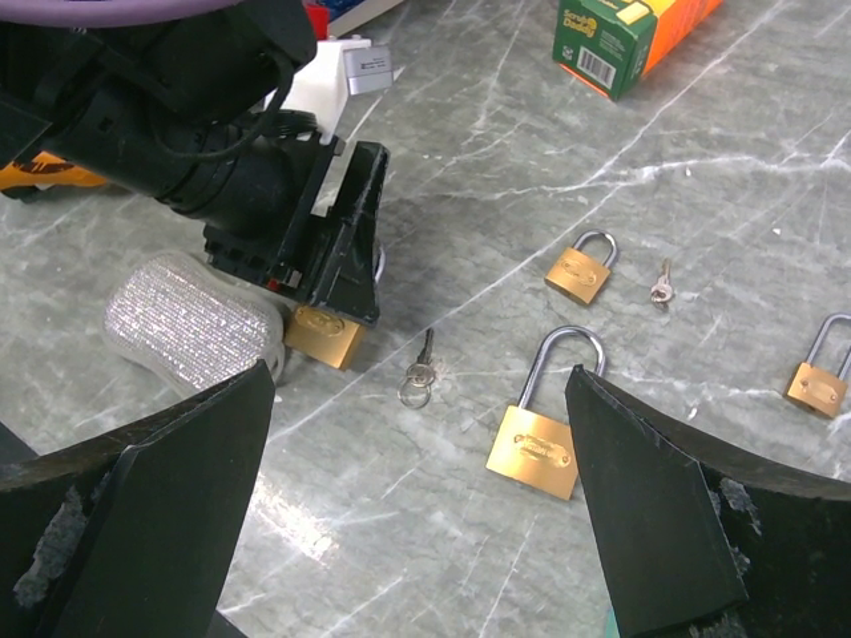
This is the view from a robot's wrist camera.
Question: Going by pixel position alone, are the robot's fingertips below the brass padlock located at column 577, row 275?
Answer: Yes.

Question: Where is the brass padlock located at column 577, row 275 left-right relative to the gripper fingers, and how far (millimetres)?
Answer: About 106 mm to the right.

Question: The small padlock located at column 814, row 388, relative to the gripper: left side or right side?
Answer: The small padlock located at column 814, row 388? right.

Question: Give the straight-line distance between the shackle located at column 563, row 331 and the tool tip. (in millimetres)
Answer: Distance is 238 mm.

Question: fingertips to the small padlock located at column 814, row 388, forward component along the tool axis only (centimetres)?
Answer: I'd say 9.9 cm.

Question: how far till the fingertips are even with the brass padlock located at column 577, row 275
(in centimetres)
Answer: I'd say 18.2 cm.

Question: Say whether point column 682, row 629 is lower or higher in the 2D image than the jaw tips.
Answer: Point column 682, row 629 is lower in the 2D image.

